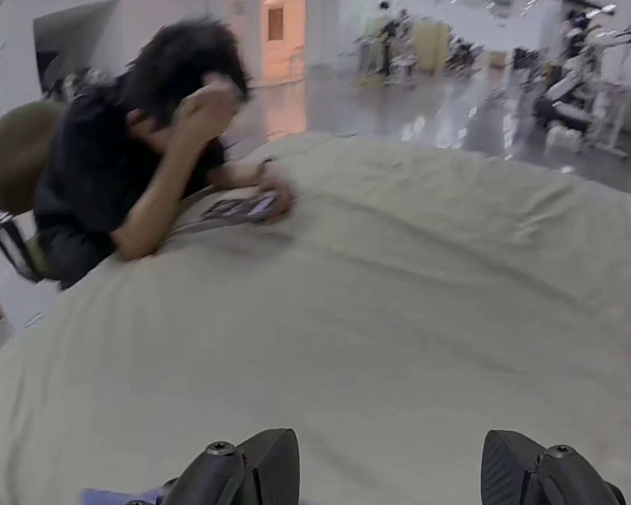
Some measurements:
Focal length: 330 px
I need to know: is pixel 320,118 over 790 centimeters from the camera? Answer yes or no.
no

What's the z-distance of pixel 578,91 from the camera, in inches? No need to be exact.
~109 inches

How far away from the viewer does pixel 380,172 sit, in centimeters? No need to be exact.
~78 centimeters

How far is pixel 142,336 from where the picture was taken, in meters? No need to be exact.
~0.42 meters

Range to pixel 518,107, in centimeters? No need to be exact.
~380 centimeters

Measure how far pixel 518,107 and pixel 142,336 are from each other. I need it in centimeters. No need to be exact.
~501 centimeters

